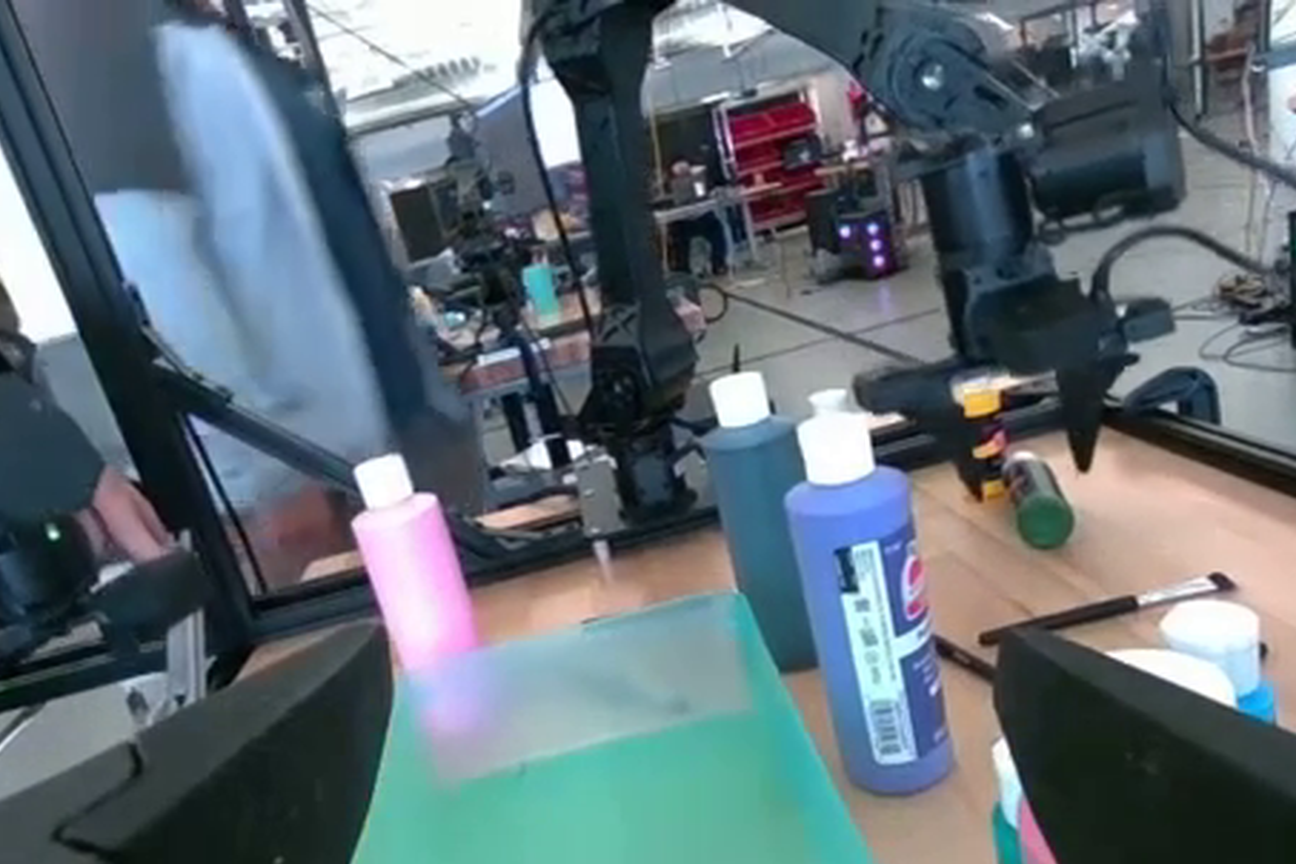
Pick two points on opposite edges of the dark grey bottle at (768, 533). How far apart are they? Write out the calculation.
Real size ≈ 16.7 cm
Opposite edges: (737, 373), (796, 670)
Size in pixels = sqrt((796 - 737)^2 + (670 - 373)^2) = 303 px
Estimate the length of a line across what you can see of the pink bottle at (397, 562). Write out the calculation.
Real size ≈ 5.0 cm
Opposite edges: (366, 573), (453, 544)
Size in pixels = sqrt((453 - 366)^2 + (573 - 544)^2) = 92 px
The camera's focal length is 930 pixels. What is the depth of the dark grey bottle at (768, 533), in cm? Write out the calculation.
Distance from the camera = focal length * real size / size in pixels = 930 * 16.7 / 303 = 51.3 cm
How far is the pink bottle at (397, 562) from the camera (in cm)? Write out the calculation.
Distance from the camera = focal length * real size / size in pixels = 930 * 5.0 / 92 = 50.5 cm
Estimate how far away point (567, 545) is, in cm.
76.0
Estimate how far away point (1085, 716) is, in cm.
9.0
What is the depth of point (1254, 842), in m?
0.070
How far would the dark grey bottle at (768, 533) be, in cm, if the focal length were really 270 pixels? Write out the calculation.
Distance from the camera = focal length * real size / size in pixels = 270 * 16.7 / 303 = 14.9 cm
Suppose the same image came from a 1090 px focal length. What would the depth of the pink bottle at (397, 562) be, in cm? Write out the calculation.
Distance from the camera = focal length * real size / size in pixels = 1090 * 5.0 / 92 = 59.2 cm
